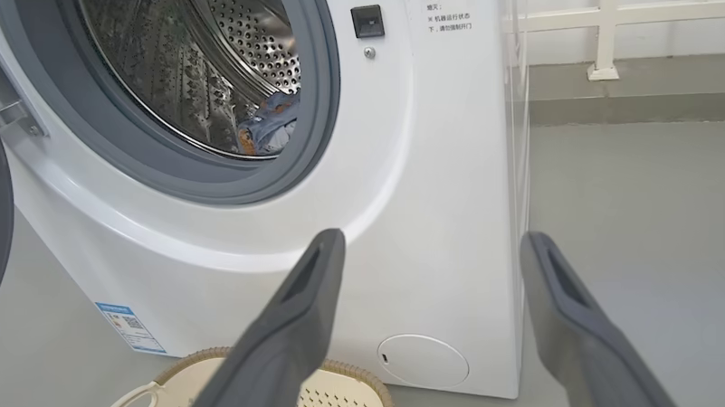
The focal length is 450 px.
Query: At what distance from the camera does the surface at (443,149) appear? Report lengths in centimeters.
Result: 33.1 centimeters
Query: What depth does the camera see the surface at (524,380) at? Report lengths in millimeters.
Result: 538 millimeters
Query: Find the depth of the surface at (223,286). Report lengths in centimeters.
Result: 53.6 centimeters
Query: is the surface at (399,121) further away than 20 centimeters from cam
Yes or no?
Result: yes
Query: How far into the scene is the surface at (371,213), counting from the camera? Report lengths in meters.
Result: 0.398 meters
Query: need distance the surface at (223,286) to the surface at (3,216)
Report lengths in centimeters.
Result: 22.4 centimeters
